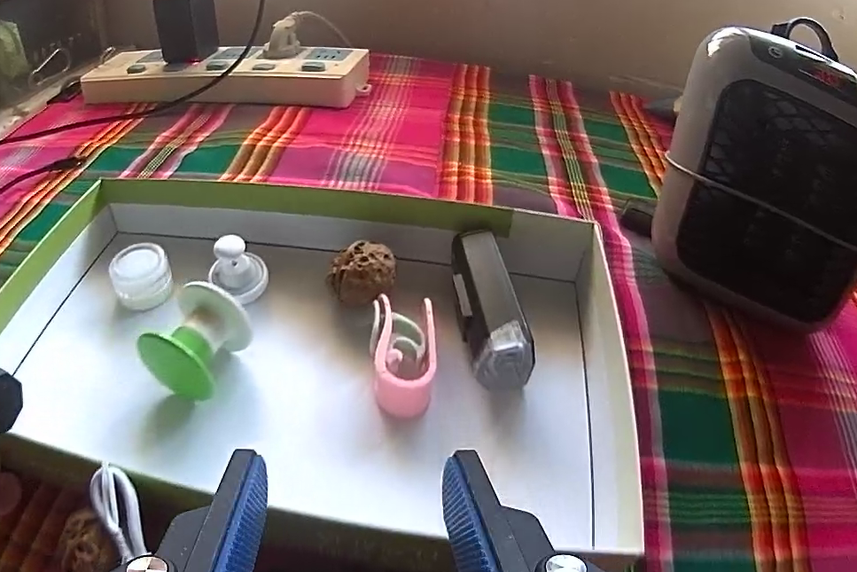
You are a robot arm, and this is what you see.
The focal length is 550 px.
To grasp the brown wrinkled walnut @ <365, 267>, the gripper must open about 29 mm.
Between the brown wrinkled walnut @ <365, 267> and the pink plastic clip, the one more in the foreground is the pink plastic clip.
